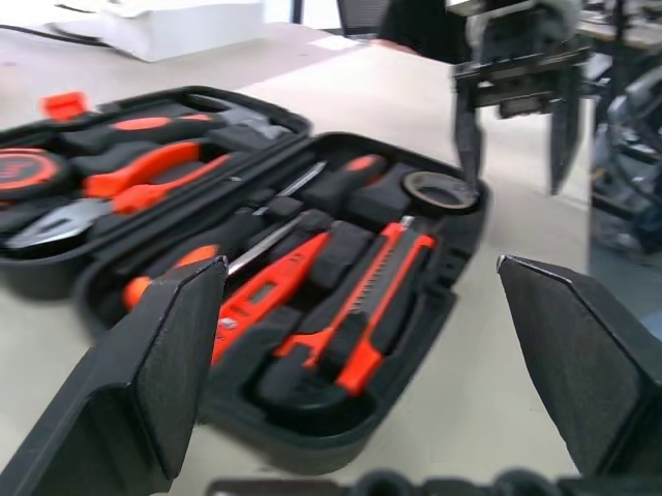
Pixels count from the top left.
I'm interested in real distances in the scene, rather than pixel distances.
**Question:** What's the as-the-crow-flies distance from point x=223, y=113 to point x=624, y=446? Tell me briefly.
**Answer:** Around 0.343 m.

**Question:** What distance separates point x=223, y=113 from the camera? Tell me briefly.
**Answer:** Its depth is about 0.342 m.

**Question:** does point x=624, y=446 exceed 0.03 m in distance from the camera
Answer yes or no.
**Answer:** Yes.

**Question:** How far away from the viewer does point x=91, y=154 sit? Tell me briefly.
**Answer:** Estimated at 0.263 m.

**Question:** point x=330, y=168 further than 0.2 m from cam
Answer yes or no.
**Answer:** Yes.

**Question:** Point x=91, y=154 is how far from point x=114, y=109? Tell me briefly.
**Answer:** About 0.067 m.

